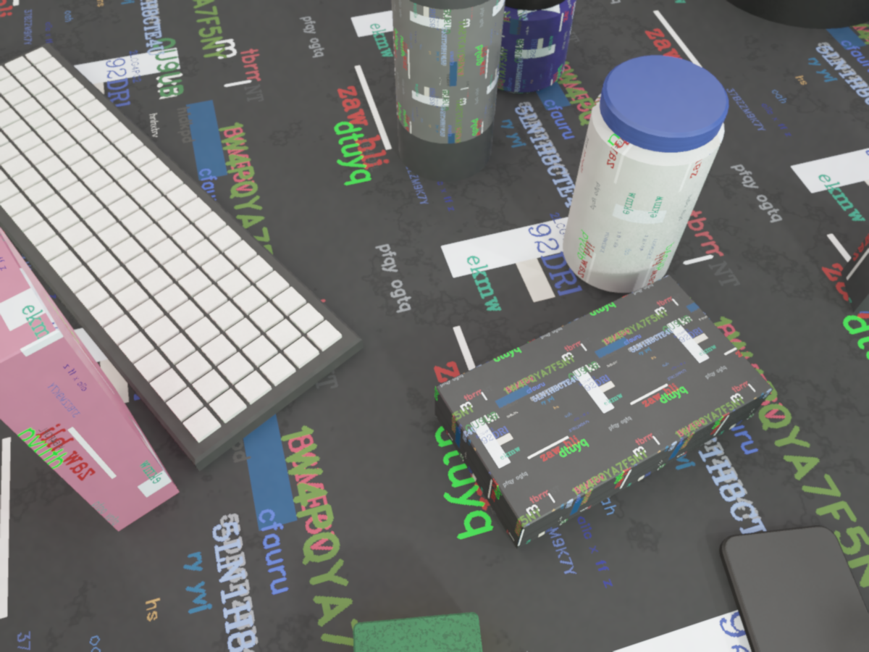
For this image, is the camera closer to the box seen at (596, 406) or not, when compared with the keyboard seen at (154, 264)? Return JSON.
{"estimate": true}
Work out how far the point at (297, 636) is from the camera's viewpoint. Report lengths in mm. A rough figure will do. Return JSON.
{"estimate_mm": 403}
Can you tell how far the jar seen at (642, 170) is from the camera, in mm? A rough figure will do. Return JSON.
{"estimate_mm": 431}
Roughly how far is the keyboard seen at (154, 264) from the box seen at (596, 406) in the actual scene, in mm? A rough figure will do. Return JSON.
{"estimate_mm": 316}
What's the distance to the point at (681, 79) from the camera position, in mm? A rough figure will do. Return JSON.
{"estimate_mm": 436}
dist the point at (72, 234) to the jar seen at (642, 170), in mm? A rough figure will do. Return JSON.
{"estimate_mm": 396}
